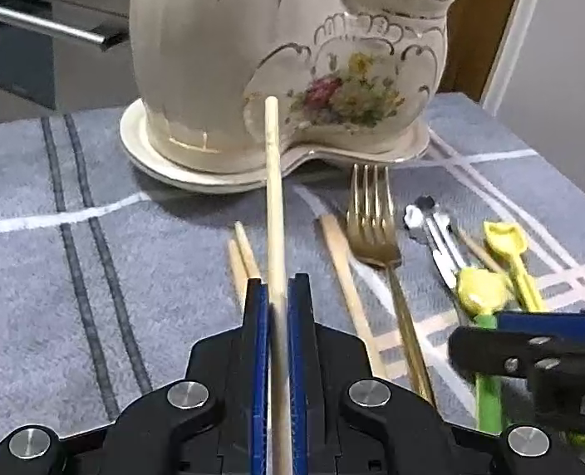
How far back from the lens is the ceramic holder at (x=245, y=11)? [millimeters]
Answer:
approx. 185 mm
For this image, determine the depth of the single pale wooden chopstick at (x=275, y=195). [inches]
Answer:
approx. 6.3 in
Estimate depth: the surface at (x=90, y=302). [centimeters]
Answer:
approx. 19.8 cm
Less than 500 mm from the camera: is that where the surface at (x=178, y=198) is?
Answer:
yes
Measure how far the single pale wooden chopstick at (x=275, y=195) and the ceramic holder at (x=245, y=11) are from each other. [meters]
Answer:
approx. 0.079 m
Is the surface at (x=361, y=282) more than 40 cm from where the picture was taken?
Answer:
no
